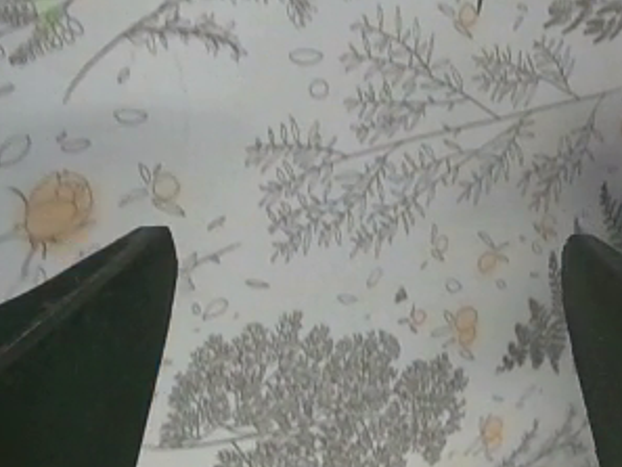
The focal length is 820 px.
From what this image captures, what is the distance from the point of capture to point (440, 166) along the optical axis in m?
0.287

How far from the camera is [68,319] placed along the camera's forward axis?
4.12 inches

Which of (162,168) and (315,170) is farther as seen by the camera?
(315,170)

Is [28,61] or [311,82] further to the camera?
[311,82]

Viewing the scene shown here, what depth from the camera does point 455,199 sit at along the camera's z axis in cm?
29.6

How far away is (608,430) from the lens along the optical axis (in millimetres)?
122

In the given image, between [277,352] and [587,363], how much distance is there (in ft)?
0.504

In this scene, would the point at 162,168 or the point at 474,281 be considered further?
the point at 474,281

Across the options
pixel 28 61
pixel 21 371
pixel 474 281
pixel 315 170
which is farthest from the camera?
pixel 474 281

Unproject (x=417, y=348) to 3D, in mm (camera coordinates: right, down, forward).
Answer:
(40, 42, 310)

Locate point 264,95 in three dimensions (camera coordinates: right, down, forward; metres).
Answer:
(-0.013, -0.041, 0.242)

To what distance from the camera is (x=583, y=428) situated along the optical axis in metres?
0.387

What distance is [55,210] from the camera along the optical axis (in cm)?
22.1

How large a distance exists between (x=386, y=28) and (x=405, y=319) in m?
0.107

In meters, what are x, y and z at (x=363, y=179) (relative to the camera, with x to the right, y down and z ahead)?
(0.018, -0.018, 0.271)

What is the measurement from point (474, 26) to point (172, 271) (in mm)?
159

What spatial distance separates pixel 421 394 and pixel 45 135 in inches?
6.94

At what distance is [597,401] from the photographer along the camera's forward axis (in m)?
0.129

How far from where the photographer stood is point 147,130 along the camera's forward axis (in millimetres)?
227

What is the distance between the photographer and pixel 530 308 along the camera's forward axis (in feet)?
1.110

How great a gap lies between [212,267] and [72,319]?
14.6cm

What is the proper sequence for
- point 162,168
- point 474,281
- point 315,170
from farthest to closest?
point 474,281
point 315,170
point 162,168

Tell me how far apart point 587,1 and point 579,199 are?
82 mm
